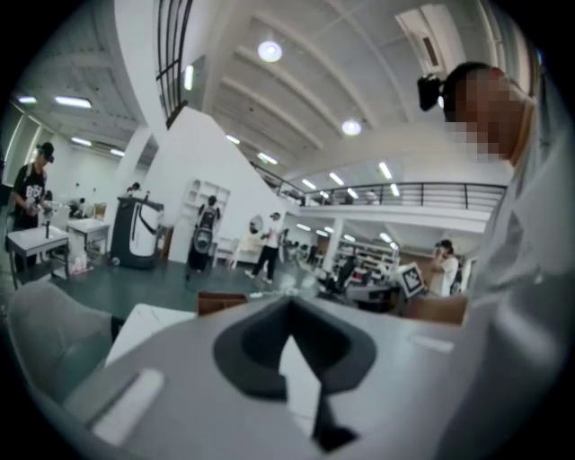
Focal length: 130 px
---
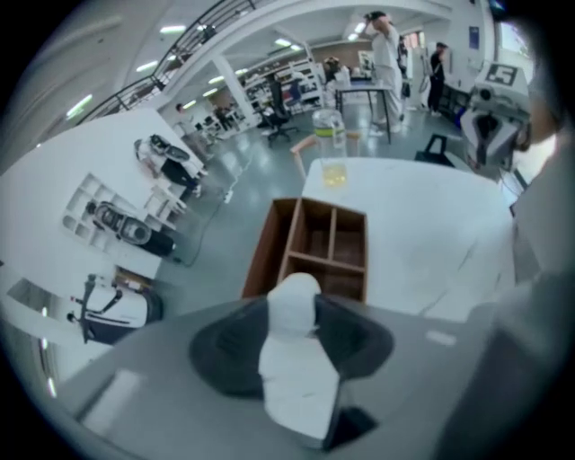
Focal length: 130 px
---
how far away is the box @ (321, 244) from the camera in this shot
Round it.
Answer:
1 foot.
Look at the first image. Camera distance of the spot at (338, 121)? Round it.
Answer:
15 feet.
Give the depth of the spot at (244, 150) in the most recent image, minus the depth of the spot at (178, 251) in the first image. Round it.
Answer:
1 foot.
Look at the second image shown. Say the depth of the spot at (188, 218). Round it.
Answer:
7 feet.
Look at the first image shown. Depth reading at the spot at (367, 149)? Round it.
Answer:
15 feet.
